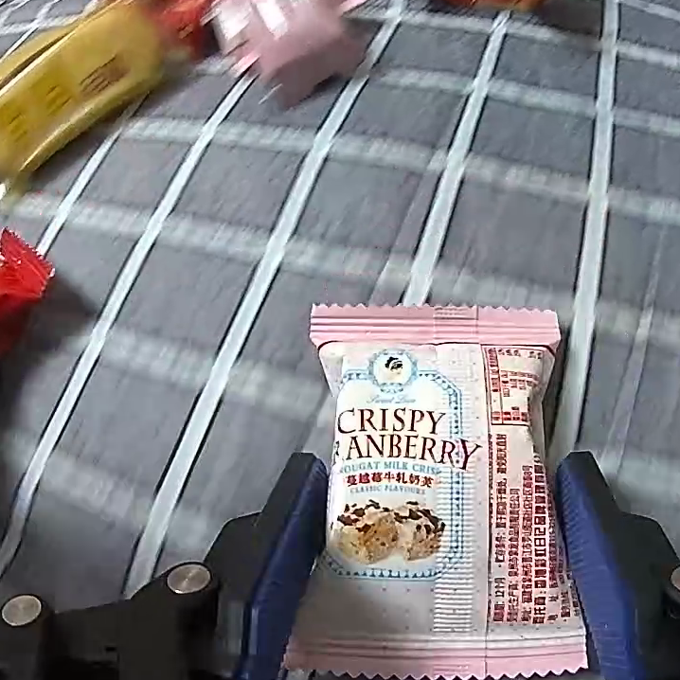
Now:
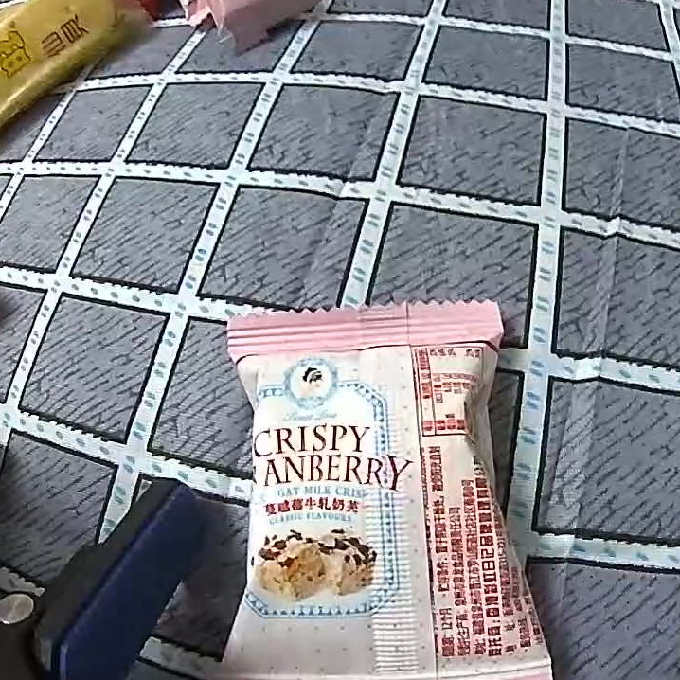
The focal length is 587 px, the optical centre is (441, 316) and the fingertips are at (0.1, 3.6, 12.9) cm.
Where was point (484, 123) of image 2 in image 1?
[527, 202]
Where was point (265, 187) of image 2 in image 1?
[309, 260]
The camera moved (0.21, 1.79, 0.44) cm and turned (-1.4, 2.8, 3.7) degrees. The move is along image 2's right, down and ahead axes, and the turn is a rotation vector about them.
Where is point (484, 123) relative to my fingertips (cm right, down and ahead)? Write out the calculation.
Same point in image 1: (527, 202)
Lens distortion: too large to triangulate
Depth ≈ 15.7 cm
Right of the camera ≈ 1.2 cm
Down from the camera ≈ -5.4 cm
From the fingertips = (right, down, depth) − fingertips = (1.2, -5.4, 15.7) − (0.1, 3.6, 12.9) = (1.1, -9.0, 2.8) cm
Between the fingers? no
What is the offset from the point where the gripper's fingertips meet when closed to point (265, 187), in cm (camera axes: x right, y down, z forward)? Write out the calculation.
Same point in image 1: (309, 260)
Lens distortion: too large to triangulate
Depth ≈ 14.7 cm
Right of the camera ≈ -4.6 cm
Down from the camera ≈ -3.4 cm
From the fingertips = (right, down, depth) − fingertips = (-4.6, -3.4, 14.7) − (0.1, 3.6, 12.9) = (-4.7, -7.0, 1.8) cm
Between the fingers? no
